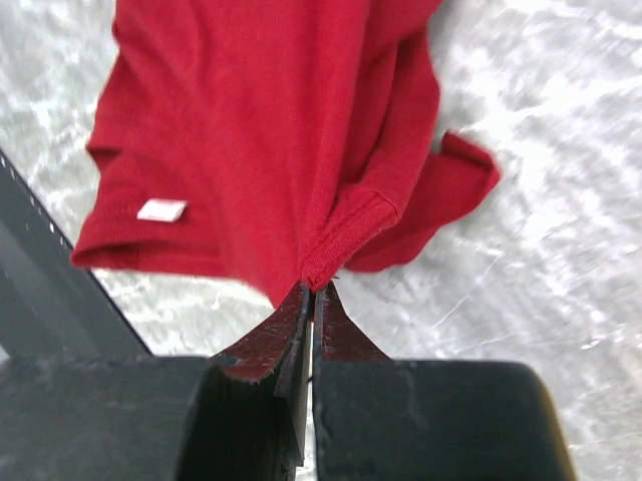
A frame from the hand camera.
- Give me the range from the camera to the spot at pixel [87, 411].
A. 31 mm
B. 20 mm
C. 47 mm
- A. 31 mm
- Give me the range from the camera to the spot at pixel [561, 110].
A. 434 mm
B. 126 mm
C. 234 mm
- C. 234 mm
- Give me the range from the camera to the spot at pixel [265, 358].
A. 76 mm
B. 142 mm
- A. 76 mm
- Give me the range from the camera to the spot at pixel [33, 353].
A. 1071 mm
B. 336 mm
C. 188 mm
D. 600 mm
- B. 336 mm
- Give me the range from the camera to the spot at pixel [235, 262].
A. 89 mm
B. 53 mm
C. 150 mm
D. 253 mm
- D. 253 mm
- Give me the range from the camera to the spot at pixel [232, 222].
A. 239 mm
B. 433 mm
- A. 239 mm
